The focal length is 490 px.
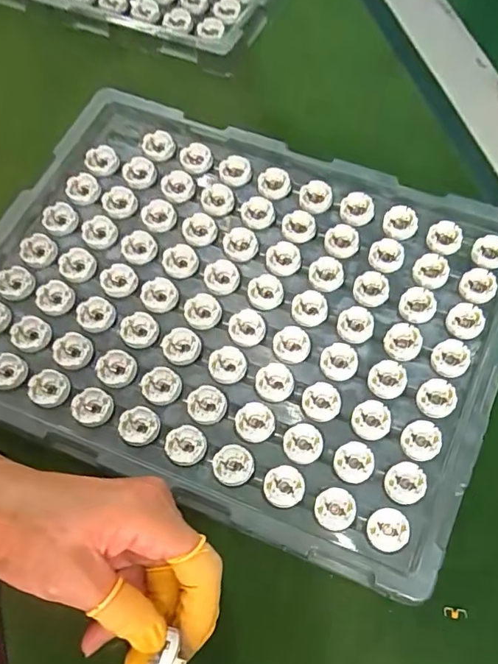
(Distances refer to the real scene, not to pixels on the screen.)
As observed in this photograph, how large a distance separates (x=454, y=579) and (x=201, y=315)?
21.9 centimetres

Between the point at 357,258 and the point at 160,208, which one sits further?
the point at 160,208

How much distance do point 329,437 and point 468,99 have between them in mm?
330

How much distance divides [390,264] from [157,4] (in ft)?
1.04

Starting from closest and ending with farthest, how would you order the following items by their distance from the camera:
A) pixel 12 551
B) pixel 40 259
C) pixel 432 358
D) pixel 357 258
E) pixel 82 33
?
pixel 12 551 → pixel 432 358 → pixel 357 258 → pixel 40 259 → pixel 82 33

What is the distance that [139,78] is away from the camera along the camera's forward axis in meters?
0.48

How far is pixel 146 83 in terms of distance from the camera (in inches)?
18.93

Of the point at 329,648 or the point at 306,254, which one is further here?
the point at 306,254

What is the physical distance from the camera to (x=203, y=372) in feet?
1.02

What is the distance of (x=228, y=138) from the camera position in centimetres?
39.2

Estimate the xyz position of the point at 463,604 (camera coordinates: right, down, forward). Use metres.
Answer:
(0.114, 0.145, 0.225)

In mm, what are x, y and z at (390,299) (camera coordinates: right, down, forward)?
(93, -17, 313)

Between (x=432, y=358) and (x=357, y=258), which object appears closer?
(x=432, y=358)

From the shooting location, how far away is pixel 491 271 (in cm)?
31.0

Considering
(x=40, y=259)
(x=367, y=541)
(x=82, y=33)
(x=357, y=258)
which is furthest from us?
(x=82, y=33)

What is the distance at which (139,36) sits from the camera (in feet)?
1.55

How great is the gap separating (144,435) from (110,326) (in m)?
0.08

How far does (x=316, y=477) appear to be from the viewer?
0.869 feet

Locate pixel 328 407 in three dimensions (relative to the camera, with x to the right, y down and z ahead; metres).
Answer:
(0.049, 0.048, 0.284)

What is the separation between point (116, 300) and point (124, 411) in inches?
3.10

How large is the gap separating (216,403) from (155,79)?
12.35 inches

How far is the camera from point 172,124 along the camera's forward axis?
41.1cm

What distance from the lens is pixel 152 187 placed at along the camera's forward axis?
384 millimetres
